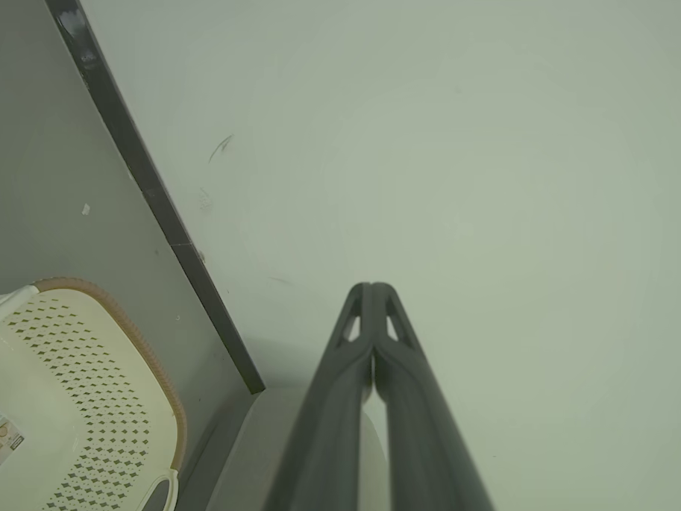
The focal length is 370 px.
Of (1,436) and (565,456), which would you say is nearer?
(1,436)

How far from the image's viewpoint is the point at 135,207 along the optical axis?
0.637m

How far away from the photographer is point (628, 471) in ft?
2.599

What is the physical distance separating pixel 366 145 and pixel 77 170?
415mm

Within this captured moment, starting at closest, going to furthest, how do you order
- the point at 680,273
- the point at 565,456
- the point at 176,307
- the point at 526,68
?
1. the point at 526,68
2. the point at 680,273
3. the point at 176,307
4. the point at 565,456

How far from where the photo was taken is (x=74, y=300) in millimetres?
398

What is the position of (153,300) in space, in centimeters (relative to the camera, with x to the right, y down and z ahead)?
(-32.2, 7.8, 66.6)

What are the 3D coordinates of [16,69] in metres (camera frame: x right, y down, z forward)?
(-0.406, -0.233, 0.463)

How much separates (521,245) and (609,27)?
310 mm

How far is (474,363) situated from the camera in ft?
2.359

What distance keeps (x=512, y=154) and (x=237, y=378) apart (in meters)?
0.751

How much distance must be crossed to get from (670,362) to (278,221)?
2.439 ft

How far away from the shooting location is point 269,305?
2.468ft

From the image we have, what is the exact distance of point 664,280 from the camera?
0.512m

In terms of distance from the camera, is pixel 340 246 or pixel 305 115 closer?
pixel 305 115

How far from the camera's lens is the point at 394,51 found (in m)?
0.448

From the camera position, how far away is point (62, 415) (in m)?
0.491
